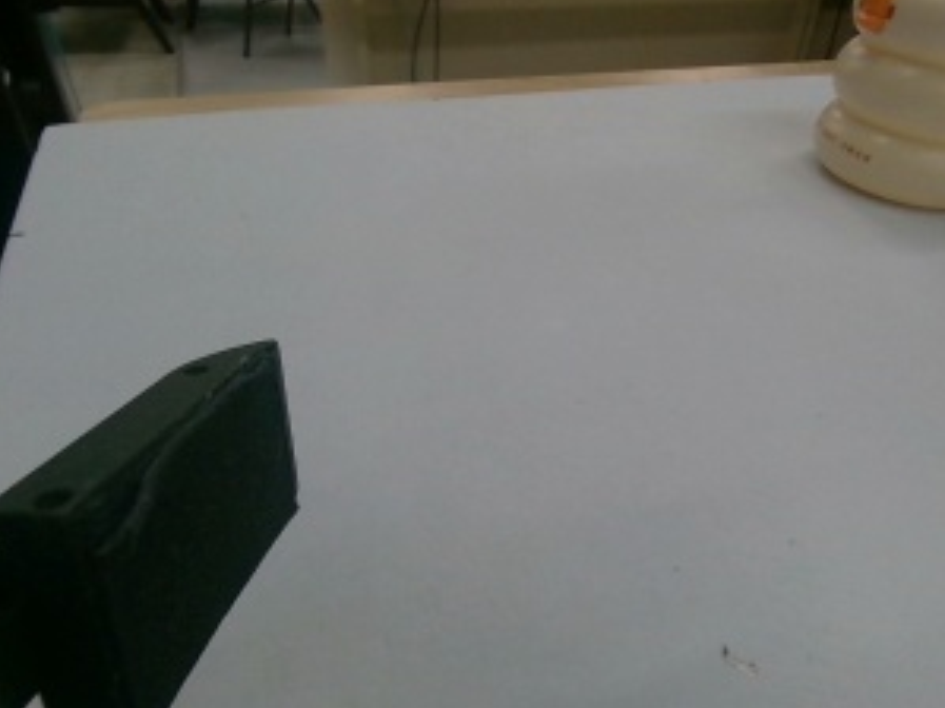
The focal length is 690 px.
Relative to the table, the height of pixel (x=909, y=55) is 6.7cm.
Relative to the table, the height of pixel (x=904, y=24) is 7.9cm.
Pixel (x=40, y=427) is 0.0cm above the table.
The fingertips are 6.0cm off the table.
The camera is 13.2cm above the table.
